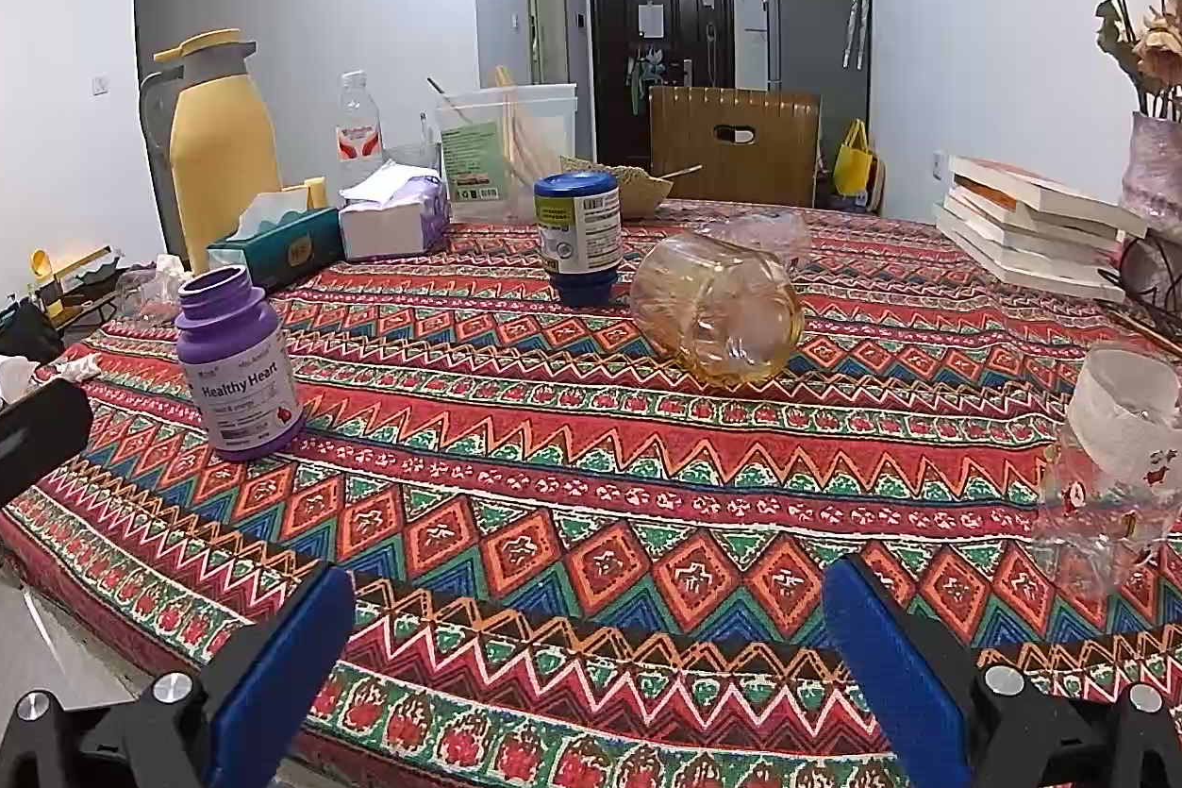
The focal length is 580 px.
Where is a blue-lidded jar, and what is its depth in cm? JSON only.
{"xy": [574, 206], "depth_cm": 39.8}
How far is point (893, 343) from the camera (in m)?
0.381
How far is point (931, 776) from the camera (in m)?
0.060
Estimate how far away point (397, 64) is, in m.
2.564
